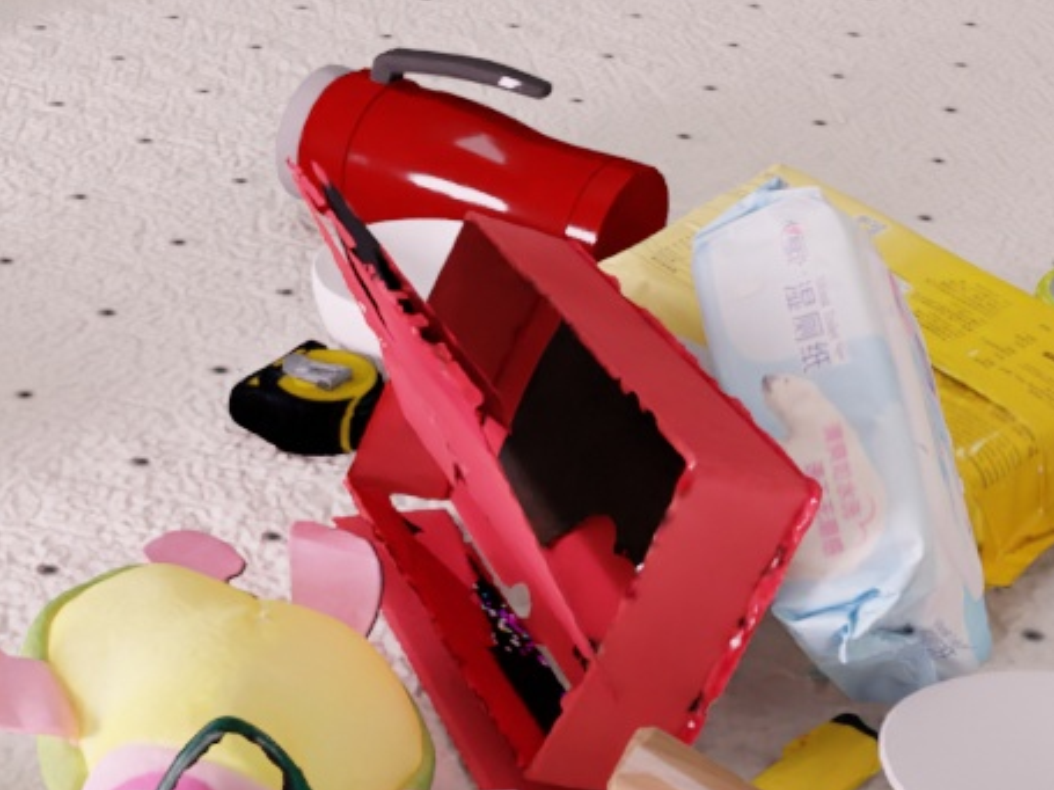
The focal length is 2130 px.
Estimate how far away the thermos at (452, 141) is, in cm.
110.0
